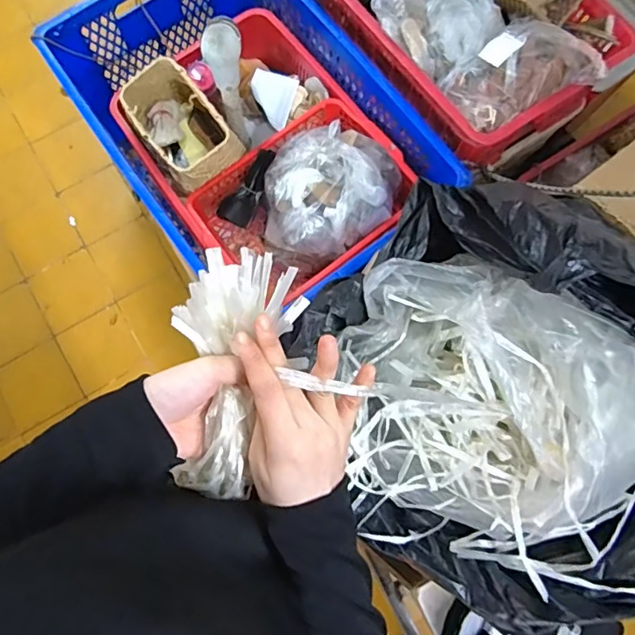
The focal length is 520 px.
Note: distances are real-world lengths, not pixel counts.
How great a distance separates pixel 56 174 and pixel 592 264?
147.0 centimetres

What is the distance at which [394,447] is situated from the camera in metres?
0.665

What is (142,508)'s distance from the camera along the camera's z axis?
360 mm

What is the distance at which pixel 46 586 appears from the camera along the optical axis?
25.6 cm

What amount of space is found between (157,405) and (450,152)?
2.530 feet

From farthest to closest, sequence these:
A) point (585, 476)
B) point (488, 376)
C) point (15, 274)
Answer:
point (15, 274), point (488, 376), point (585, 476)

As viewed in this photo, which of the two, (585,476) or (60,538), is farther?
(585,476)

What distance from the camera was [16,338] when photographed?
4.713ft

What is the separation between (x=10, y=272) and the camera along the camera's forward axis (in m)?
1.451

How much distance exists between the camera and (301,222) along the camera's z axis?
0.992m

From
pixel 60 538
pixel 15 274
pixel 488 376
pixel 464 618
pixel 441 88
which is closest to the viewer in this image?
pixel 60 538

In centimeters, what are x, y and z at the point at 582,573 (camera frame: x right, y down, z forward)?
(31.3, 30.2, 67.1)

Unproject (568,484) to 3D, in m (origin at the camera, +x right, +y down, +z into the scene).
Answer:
(0.275, 0.182, 0.615)

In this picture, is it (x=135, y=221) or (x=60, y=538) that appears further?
(x=135, y=221)

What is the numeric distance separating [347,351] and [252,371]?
366 mm

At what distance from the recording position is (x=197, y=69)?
3.613 ft

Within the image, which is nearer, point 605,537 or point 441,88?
point 605,537

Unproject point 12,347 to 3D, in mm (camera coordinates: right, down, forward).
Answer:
(-878, 86, 1432)

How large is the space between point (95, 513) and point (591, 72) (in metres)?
1.046

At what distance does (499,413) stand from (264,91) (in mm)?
843

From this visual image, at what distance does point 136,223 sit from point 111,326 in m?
0.320

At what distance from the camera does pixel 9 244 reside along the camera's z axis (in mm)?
1460

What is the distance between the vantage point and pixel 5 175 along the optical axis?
4.870ft
